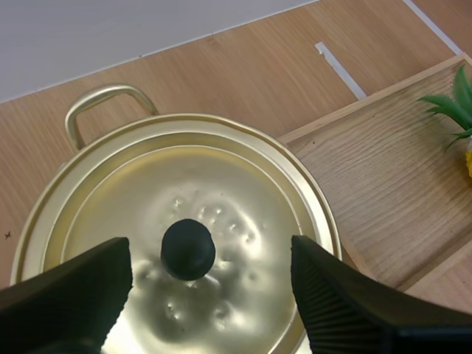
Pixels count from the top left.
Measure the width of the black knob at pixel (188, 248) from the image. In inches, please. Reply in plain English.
That'd be about 1.0 inches.
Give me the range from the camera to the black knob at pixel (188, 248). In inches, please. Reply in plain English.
Roughly 5.1 inches.
